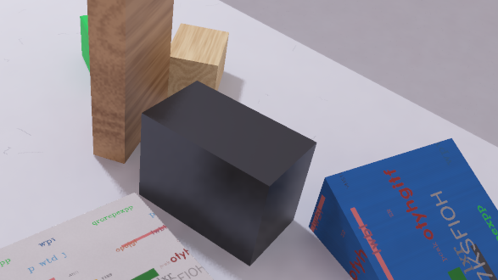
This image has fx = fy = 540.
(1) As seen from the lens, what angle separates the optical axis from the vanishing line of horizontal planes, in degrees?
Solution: Approximately 37 deg.
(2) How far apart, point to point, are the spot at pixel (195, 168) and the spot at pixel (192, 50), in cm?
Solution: Approximately 14.8 centimeters.
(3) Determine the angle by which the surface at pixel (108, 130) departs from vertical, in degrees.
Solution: Approximately 0 deg.
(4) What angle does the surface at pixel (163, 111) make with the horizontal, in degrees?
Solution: Approximately 0 deg.
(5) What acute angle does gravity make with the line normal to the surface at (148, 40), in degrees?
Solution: Approximately 90 deg.
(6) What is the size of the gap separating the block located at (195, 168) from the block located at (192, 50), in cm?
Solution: Approximately 6.7 centimeters.
